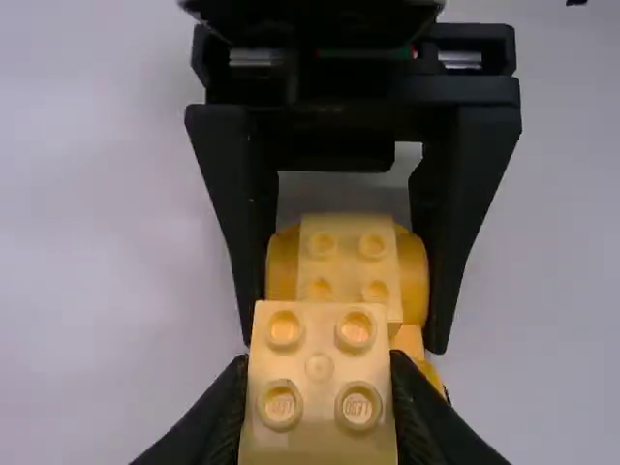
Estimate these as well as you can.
how much farther is pixel <553, 428> compared to pixel <491, 192>
Answer in cm.
Answer:
Pixel <553, 428> is more remote from the camera than pixel <491, 192> by 2.2 cm.
I'm trying to figure out if pixel <417, 15> or pixel <124, 399> is closer to the camera. Which?
Answer:
Checking pixel <417, 15> against pixel <124, 399>, the one with less depth is pixel <417, 15>.
Check which of pixel <518, 160> and pixel <38, 31> is farther from the camera.
Answer:
Ranking pixel <518, 160> and pixel <38, 31> by depth, the farther comes out as pixel <38, 31>.
